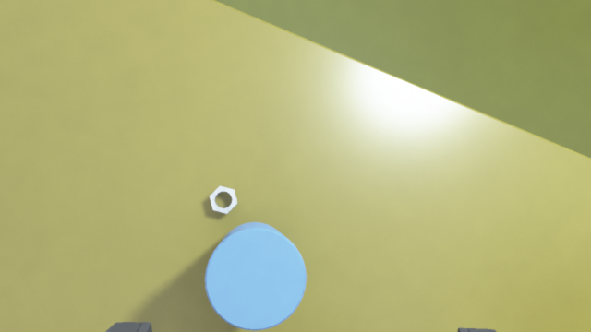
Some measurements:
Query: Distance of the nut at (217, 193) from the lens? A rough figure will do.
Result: roughly 11 inches
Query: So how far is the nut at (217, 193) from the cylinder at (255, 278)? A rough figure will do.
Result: roughly 3 inches
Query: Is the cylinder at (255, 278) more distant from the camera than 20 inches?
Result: no
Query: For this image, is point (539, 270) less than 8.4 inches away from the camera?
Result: no
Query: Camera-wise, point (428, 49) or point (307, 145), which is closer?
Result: point (307, 145)
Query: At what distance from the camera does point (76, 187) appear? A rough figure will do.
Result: roughly 11 inches
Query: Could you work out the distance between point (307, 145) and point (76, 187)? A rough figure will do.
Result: roughly 6 inches
